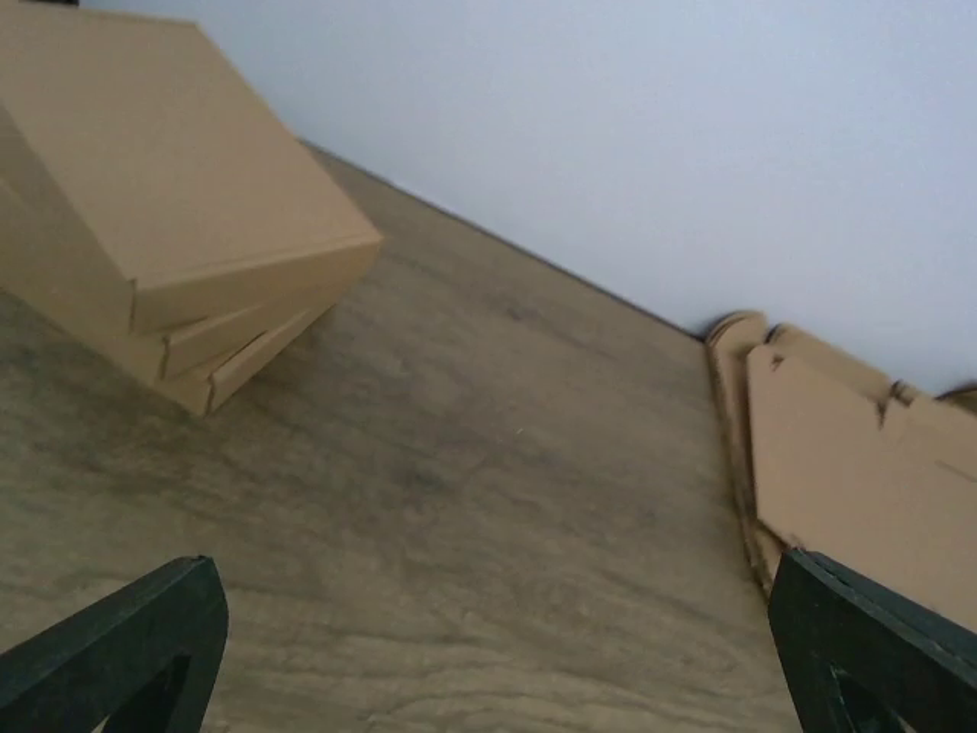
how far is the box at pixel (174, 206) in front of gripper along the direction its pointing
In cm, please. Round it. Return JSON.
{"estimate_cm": 21}

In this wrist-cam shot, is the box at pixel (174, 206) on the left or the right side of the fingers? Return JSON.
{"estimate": "left"}

